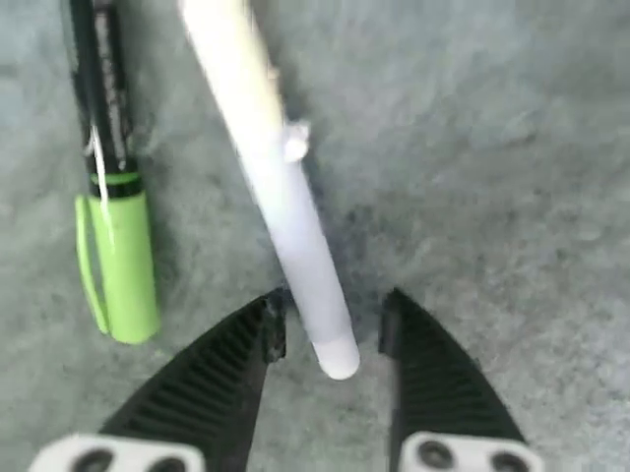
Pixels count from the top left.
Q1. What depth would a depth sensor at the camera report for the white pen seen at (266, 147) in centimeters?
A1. 9.7

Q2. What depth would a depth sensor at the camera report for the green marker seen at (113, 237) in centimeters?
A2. 10.3

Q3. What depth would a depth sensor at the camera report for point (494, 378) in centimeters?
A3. 13.5

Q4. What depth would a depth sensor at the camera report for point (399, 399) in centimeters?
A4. 8.9

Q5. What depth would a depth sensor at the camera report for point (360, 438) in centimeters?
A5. 14.5

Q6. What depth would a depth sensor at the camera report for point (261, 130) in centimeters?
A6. 9.5

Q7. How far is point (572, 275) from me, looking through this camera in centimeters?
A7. 12.0

